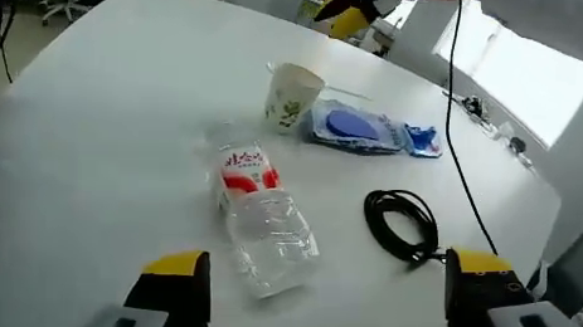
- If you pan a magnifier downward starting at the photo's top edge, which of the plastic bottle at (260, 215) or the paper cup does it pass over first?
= the paper cup
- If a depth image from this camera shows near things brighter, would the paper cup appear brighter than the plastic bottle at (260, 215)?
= no
